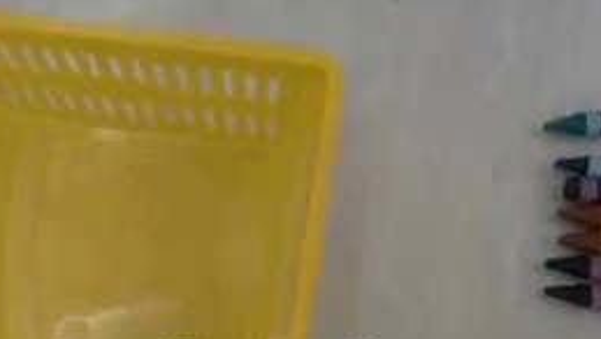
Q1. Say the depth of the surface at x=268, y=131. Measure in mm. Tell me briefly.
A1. The surface at x=268, y=131 has a depth from the camera of 259mm.

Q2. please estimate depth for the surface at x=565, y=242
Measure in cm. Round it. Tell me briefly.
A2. In camera coordinates, the surface at x=565, y=242 has a depth of 26cm.

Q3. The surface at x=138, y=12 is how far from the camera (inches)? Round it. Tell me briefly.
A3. The surface at x=138, y=12 sits 11in from the camera.

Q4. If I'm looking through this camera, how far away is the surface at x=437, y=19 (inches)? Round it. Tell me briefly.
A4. The distance between the lens and the surface at x=437, y=19 is 12in.

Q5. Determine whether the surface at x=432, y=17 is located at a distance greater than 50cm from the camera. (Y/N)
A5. N.

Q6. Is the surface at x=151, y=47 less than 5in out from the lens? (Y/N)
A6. N.

